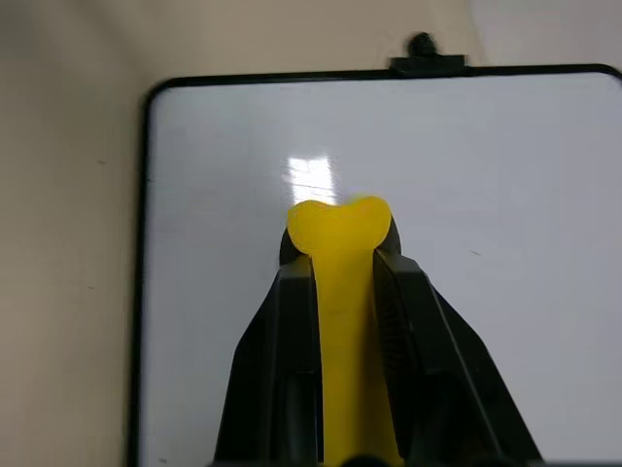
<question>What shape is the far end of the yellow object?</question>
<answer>It has two rounded lobes with a dip between them, like the end of a bone.</answer>
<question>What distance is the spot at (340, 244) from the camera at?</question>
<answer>About 10.0 centimetres</answer>
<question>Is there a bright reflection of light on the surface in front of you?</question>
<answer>Yes, a bright patch of light is reflecting off it.</answer>
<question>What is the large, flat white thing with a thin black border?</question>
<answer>A whiteboard</answer>
